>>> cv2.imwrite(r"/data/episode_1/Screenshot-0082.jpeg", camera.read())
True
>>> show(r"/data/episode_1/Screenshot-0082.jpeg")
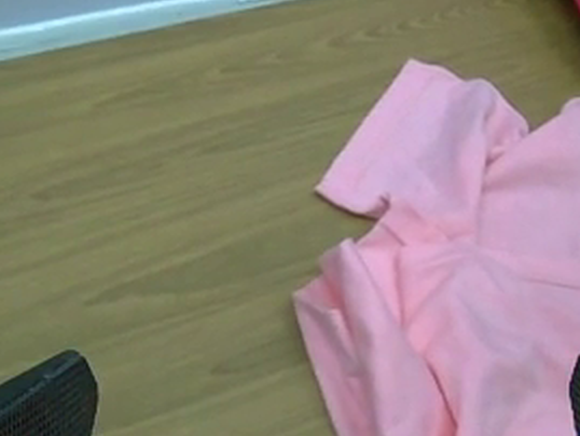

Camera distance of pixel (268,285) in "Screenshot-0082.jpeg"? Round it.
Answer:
21 inches
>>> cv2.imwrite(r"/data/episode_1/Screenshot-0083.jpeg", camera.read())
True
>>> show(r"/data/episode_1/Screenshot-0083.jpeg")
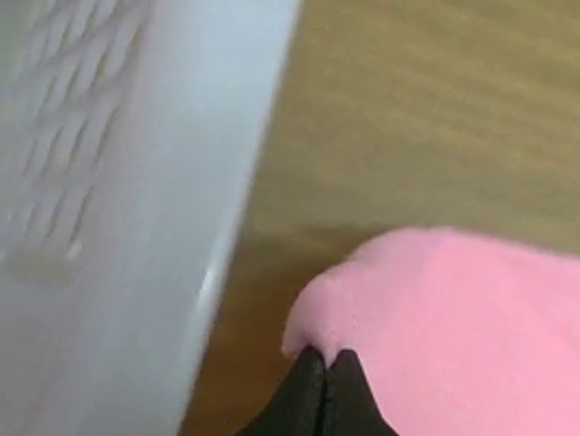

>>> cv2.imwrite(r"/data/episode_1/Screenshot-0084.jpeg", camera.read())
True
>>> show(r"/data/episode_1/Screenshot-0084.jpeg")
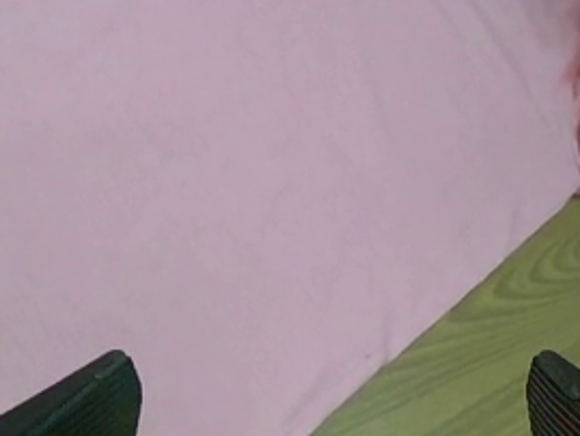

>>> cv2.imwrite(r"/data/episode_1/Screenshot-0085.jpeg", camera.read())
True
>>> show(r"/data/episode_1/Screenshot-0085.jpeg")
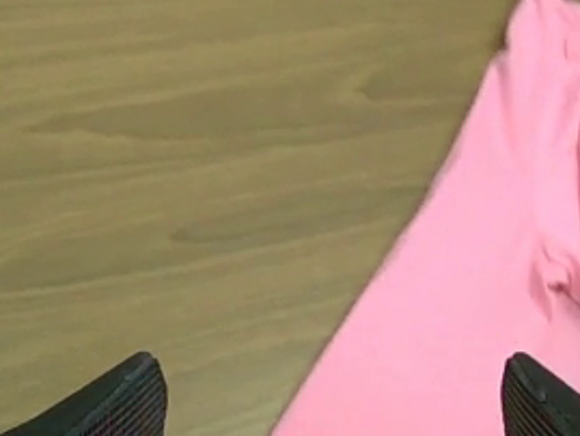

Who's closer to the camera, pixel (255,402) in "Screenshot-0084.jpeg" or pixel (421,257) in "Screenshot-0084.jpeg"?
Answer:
pixel (255,402) in "Screenshot-0084.jpeg"
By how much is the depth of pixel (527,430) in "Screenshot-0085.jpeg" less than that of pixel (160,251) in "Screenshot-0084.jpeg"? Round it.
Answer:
10 inches
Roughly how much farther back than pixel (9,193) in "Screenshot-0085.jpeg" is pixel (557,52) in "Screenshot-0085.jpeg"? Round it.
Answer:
7 inches
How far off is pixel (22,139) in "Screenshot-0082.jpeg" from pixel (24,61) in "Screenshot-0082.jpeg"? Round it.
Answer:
3 inches
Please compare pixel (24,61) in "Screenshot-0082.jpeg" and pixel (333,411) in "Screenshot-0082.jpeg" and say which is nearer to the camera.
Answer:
pixel (333,411) in "Screenshot-0082.jpeg"
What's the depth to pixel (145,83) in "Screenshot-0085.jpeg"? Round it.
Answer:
18 inches
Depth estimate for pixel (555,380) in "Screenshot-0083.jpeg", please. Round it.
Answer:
8 inches
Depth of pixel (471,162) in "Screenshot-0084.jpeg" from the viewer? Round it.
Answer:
19 inches
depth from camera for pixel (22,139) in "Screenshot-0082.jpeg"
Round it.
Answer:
23 inches
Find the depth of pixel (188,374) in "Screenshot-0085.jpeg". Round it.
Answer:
15 inches
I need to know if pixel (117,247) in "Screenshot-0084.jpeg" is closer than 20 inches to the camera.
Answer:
yes
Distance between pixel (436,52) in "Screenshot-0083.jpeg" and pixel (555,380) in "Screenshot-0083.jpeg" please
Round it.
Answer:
4 inches
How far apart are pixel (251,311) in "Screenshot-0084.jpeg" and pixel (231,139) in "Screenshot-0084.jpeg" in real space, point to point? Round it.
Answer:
3 inches
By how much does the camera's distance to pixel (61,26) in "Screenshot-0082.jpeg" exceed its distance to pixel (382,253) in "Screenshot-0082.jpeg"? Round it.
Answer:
5 inches
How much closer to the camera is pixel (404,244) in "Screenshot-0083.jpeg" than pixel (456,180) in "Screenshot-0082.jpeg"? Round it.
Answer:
14 inches
